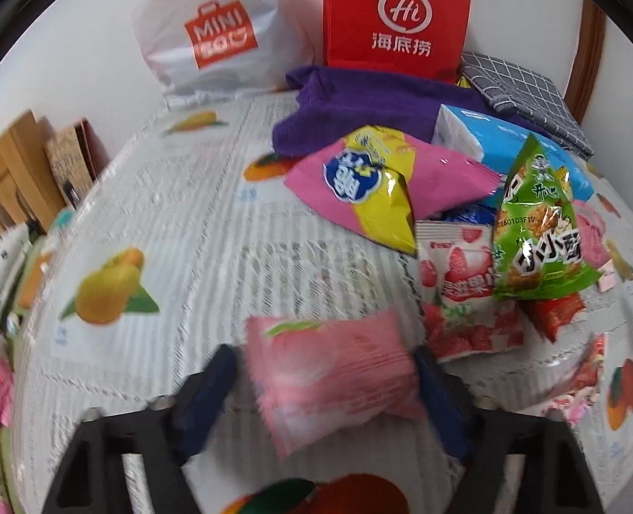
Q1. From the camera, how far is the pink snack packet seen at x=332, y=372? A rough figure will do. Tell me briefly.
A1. Around 9 centimetres.

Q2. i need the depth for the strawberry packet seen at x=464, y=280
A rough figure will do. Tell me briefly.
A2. Maybe 12 centimetres.

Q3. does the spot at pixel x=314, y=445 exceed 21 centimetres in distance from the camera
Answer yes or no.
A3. no

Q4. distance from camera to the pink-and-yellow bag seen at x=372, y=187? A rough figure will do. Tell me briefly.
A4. 14 centimetres, roughly.

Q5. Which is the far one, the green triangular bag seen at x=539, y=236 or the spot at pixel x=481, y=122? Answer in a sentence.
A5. The spot at pixel x=481, y=122, it's more distant.

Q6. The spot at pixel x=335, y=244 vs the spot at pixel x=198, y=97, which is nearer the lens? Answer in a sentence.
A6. The spot at pixel x=335, y=244 is closest.

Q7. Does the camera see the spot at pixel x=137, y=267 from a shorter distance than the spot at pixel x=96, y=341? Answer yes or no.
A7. no

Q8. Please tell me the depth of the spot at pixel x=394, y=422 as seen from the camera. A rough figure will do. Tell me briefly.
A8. 10 centimetres or so.

